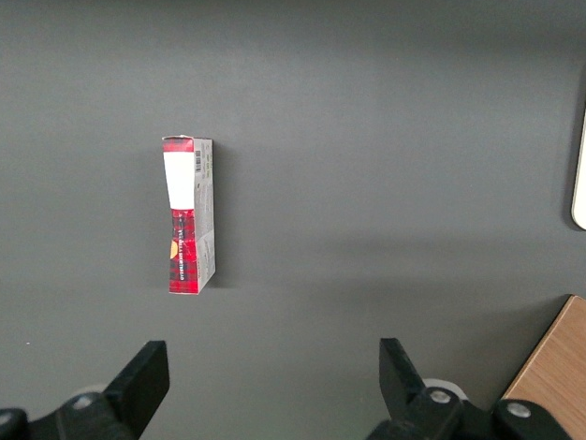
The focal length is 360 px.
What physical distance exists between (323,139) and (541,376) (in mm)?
497

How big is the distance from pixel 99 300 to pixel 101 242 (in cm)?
9.9

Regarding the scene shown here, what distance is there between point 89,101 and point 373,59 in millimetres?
405

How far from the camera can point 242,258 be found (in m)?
0.57

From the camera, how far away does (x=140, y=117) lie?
0.52m

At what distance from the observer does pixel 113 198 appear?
1.790 feet

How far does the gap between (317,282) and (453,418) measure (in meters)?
0.49

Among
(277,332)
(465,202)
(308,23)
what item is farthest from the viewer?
(277,332)

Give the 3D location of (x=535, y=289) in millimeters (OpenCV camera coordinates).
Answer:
(390, 112, 572)

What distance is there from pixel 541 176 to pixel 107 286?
2.260ft

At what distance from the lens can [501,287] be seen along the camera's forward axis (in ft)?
1.88

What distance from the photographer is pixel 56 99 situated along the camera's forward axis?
0.52 metres

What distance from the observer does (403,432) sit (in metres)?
0.08

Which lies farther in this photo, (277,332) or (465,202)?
(277,332)

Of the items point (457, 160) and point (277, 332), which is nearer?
point (457, 160)

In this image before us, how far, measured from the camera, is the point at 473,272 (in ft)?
1.86

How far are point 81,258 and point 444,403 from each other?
59.8 cm

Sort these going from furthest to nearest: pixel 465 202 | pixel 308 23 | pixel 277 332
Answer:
pixel 277 332
pixel 465 202
pixel 308 23

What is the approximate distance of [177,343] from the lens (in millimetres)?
604

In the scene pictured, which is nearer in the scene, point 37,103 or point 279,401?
point 37,103

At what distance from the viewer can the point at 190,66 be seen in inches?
20.02

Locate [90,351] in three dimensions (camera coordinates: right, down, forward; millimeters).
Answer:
(-337, 219, 599)

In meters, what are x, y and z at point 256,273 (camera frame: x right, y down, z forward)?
(-0.058, 0.085, 0.571)
